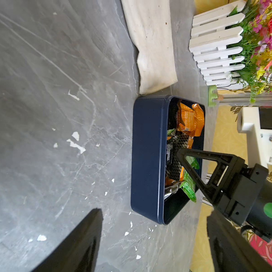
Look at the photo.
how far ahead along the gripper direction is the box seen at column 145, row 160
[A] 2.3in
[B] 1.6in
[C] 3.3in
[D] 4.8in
D
